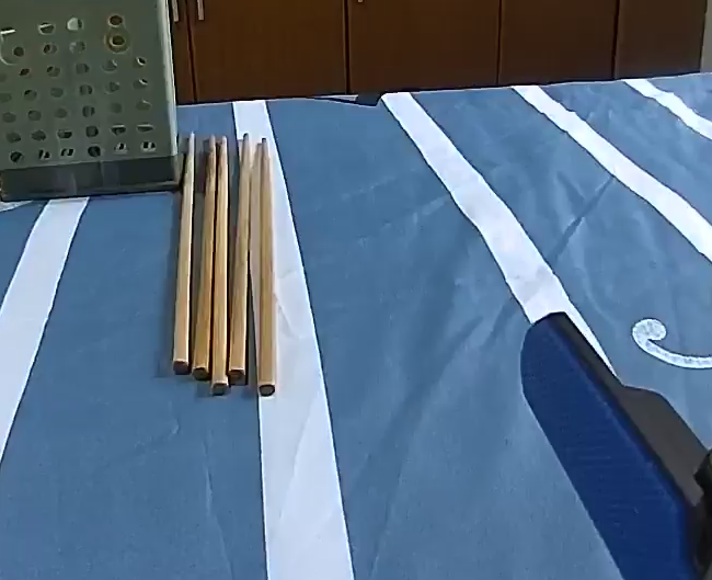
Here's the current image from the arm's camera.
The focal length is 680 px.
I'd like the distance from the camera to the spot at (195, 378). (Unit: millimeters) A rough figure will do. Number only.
293
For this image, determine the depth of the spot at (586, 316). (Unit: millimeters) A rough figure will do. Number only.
332
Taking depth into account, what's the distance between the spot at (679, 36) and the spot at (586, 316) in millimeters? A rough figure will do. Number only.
1903
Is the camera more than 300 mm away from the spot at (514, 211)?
yes
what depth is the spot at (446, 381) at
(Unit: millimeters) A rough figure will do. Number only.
296
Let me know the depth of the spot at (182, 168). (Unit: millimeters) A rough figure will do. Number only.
461
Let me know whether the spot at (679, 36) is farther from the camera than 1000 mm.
yes
